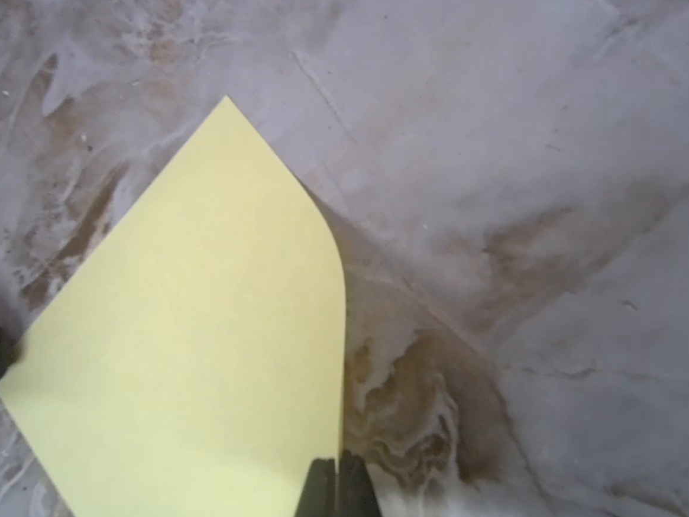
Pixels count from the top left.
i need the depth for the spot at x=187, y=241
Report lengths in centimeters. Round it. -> Approximately 14 cm
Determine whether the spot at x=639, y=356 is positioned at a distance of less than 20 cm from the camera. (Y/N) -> Y
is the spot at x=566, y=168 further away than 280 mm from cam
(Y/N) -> N
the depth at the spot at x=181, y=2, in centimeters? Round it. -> Approximately 13 cm
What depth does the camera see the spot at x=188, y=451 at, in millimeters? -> Approximately 138 mm
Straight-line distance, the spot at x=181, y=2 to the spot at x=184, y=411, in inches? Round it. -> Approximately 5 in
